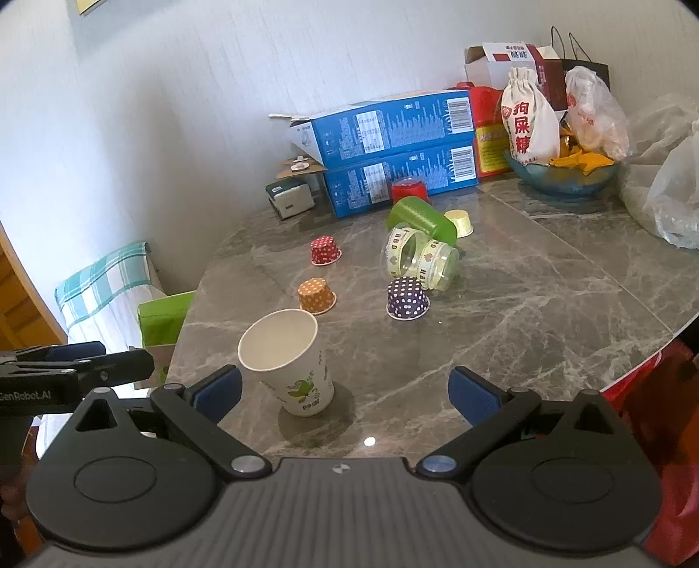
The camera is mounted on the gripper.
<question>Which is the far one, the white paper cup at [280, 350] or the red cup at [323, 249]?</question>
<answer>The red cup.</answer>
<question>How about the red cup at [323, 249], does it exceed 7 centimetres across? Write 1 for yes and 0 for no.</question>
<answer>0</answer>
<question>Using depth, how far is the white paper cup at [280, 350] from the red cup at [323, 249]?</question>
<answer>24.0 centimetres.</answer>
